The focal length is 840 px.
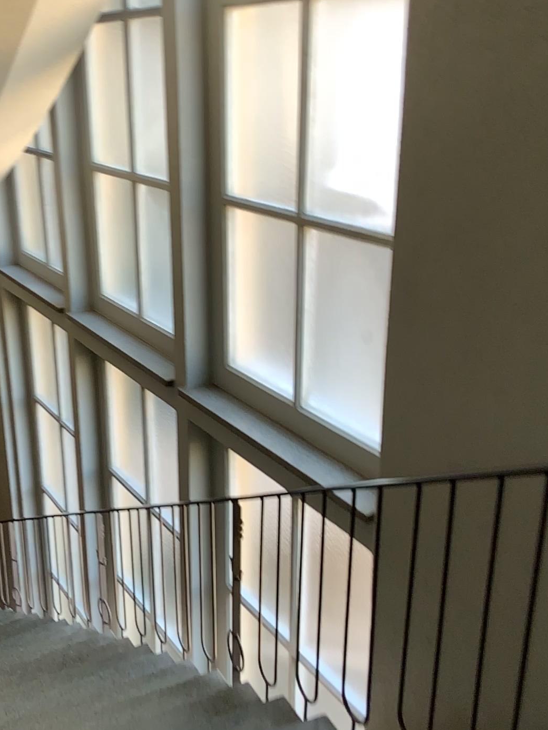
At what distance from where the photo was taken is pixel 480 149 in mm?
2275

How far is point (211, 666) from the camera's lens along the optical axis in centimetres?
386

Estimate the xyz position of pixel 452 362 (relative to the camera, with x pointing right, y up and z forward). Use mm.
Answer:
(529, 8, 2505)

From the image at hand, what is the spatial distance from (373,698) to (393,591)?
1.11 feet

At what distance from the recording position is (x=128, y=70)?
4633mm

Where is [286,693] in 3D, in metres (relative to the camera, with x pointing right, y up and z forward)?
(0.05, -1.27, 3.24)

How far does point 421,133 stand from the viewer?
95.5 inches

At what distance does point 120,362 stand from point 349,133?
2271 mm

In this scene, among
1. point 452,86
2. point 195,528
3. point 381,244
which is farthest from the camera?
point 195,528

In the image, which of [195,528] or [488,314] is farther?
[195,528]

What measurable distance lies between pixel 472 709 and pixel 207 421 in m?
2.31

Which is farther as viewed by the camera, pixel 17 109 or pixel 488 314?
pixel 17 109

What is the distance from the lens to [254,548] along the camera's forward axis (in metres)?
3.28

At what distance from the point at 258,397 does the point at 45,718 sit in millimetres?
1671

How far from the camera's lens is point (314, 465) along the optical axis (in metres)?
3.53

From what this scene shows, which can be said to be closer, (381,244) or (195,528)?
(381,244)

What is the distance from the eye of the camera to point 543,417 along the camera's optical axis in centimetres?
226

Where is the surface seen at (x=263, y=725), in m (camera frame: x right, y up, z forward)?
(-0.04, -1.30, 3.02)

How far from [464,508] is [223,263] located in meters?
1.94

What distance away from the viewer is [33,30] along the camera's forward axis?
3.43 m

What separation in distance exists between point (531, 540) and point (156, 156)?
3.08 metres

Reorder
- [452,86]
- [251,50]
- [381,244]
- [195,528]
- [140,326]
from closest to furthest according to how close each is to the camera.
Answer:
1. [452,86]
2. [381,244]
3. [251,50]
4. [195,528]
5. [140,326]

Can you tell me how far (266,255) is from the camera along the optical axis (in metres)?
3.78
